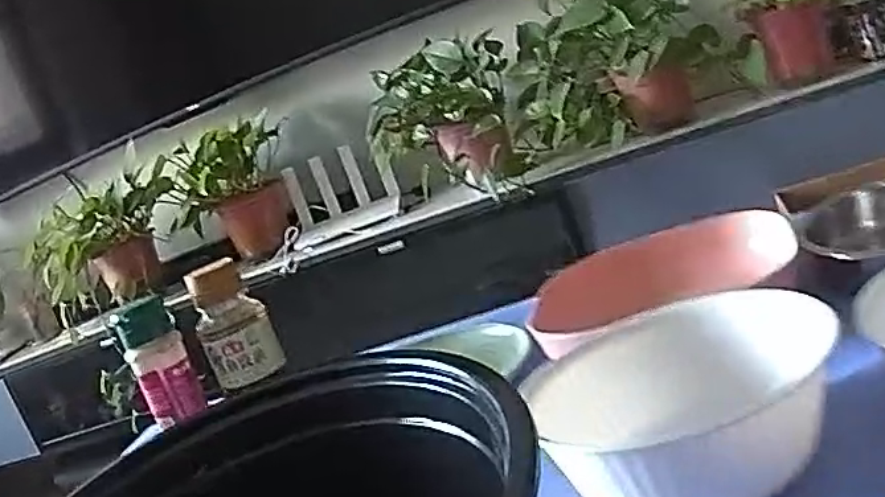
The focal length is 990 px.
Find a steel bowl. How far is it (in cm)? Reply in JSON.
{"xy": [871, 224], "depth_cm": 42.1}
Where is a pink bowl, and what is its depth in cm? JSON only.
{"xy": [598, 295], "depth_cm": 47.5}
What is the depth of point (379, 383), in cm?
20.3
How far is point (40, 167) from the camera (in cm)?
195.8
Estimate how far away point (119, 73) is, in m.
1.841
